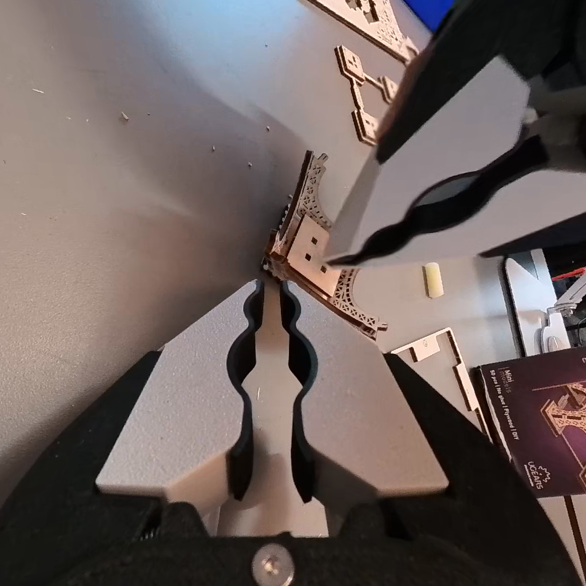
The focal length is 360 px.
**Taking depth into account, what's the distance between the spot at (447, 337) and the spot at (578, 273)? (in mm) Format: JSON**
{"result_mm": 800}

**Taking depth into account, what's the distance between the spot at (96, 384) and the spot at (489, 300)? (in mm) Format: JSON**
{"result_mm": 353}

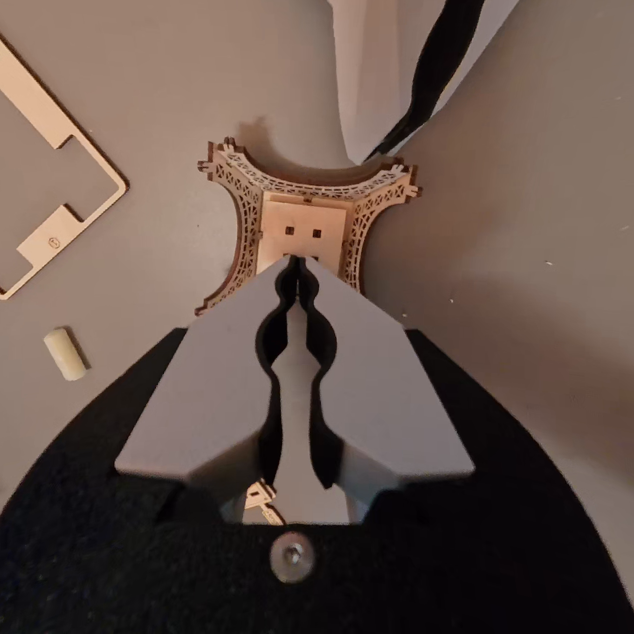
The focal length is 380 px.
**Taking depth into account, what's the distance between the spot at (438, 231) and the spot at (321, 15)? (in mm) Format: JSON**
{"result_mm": 90}

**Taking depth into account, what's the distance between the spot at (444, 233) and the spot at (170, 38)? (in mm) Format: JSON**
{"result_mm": 127}

